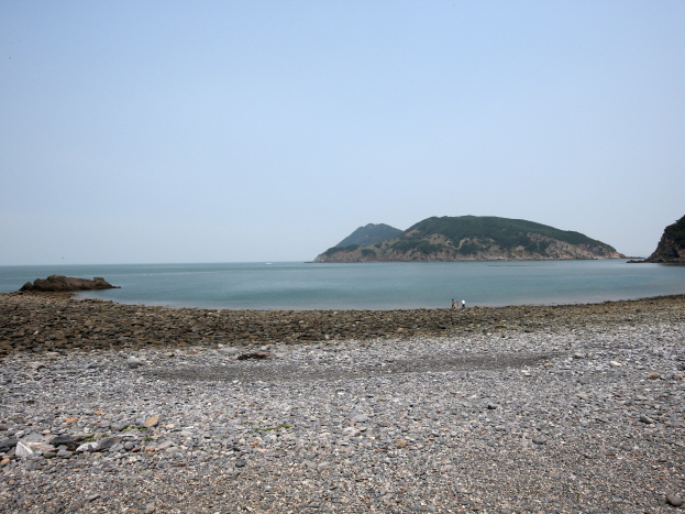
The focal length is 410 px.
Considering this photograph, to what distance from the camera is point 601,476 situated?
19.1 ft

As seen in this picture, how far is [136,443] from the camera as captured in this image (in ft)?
23.8

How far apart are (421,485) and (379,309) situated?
3100cm

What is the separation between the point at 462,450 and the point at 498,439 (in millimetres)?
854

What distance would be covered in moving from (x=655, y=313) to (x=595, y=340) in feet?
45.4

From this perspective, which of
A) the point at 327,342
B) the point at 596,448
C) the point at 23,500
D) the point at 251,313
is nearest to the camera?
the point at 23,500

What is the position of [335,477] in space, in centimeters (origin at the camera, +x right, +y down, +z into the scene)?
(-9, 326, 604)

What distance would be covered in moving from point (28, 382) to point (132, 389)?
3099 mm

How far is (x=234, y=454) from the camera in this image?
22.4 feet

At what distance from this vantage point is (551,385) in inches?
401

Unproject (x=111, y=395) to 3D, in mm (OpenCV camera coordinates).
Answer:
(-5653, 3415, 10244)

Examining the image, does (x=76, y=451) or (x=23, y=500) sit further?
(x=76, y=451)

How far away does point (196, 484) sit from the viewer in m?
5.89

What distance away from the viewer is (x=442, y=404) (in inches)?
355

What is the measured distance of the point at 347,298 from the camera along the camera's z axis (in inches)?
1940

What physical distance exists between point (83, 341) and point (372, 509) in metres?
16.6

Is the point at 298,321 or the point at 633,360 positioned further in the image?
the point at 298,321

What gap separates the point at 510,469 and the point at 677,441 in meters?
3.21

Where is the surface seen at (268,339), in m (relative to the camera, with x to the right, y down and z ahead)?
(-3.36, 3.81, 18.87)

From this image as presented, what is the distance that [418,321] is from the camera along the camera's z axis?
2417 cm

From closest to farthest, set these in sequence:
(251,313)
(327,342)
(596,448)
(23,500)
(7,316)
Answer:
(23,500) → (596,448) → (327,342) → (7,316) → (251,313)

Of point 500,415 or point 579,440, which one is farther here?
point 500,415

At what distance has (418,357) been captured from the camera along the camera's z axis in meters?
14.4
